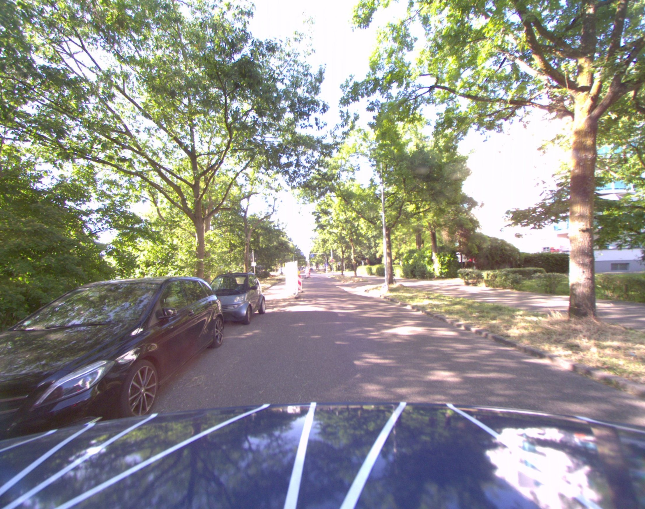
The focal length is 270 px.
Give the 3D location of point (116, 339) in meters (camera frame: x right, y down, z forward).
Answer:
(-2.33, 0.96, 2.87)

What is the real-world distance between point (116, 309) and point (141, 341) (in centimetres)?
64

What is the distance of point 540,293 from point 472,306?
4.91 metres

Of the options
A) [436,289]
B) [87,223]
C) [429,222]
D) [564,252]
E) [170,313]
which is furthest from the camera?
[564,252]

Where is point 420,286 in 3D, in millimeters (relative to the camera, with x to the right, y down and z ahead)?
(6880, 2286, 18706)

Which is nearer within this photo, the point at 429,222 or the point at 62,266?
the point at 62,266

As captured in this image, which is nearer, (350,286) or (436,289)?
(436,289)

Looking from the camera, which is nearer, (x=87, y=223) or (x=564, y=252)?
(x=87, y=223)

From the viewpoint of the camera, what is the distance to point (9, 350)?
2.65 meters

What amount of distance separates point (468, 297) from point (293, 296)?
30.4 feet

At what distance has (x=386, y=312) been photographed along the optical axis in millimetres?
9761

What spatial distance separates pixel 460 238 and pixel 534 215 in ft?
26.7

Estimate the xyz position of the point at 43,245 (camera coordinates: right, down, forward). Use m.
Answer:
(-5.31, -0.18, 4.90)

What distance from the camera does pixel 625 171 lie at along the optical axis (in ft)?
37.9

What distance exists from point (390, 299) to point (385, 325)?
5501mm

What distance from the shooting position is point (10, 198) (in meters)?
6.47

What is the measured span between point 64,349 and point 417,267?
25.9 metres

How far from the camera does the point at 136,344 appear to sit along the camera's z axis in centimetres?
287

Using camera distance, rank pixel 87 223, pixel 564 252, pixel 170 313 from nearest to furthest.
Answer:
pixel 170 313, pixel 87 223, pixel 564 252

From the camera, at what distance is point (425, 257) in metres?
24.2

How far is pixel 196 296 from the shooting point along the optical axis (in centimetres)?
492

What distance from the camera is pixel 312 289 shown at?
66.8 feet

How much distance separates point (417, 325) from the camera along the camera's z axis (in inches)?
302
